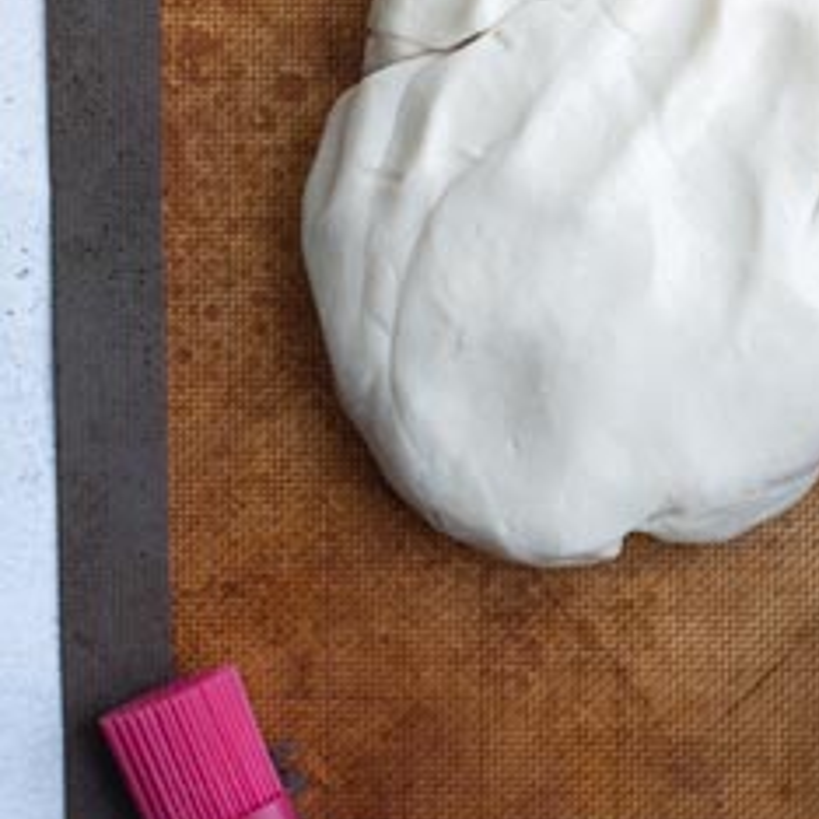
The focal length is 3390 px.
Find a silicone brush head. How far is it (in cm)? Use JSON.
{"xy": [194, 754], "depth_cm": 75.6}
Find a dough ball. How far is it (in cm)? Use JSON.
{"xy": [635, 190], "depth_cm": 72.1}
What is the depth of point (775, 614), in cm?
77.0
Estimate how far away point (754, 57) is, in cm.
73.0
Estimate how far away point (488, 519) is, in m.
0.733
